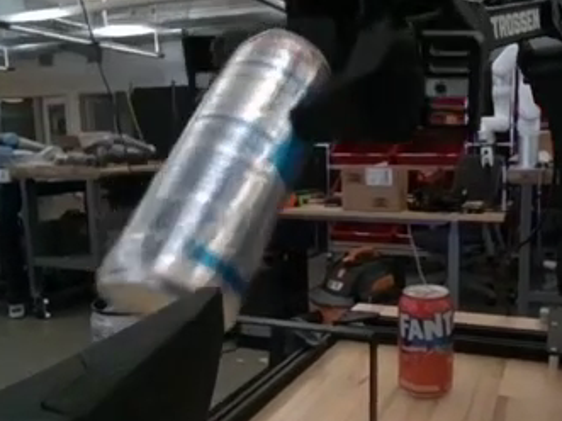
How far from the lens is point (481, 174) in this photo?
274.6 centimetres

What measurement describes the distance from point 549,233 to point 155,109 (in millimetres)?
3689

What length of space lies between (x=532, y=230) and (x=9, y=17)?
4987 millimetres

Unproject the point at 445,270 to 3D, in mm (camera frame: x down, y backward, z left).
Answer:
(347, -3060, -948)

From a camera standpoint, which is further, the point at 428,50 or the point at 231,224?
the point at 428,50

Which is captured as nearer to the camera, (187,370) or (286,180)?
(187,370)

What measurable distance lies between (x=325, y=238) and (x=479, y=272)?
3.506 feet

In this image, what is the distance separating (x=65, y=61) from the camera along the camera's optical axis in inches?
219.30

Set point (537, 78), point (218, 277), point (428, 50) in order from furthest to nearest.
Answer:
point (537, 78) > point (428, 50) > point (218, 277)

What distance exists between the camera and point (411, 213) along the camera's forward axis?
272.3 centimetres

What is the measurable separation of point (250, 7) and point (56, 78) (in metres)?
1.921

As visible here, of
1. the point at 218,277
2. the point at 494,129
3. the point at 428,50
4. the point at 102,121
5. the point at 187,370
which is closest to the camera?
the point at 187,370

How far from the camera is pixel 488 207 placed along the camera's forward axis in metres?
2.709

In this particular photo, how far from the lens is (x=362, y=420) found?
1.915 ft

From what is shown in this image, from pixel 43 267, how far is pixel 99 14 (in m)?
2.859

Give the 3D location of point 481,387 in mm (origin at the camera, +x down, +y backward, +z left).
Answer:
(215, -633, -242)

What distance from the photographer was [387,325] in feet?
2.794

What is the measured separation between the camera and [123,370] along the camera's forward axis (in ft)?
0.232

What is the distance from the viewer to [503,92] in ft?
8.190

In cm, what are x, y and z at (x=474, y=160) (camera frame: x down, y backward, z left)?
(-26.2, -276.9, -101.1)

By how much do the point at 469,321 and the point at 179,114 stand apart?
448.2 cm

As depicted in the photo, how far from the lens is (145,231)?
20.6 cm

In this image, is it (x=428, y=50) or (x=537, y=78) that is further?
(x=537, y=78)
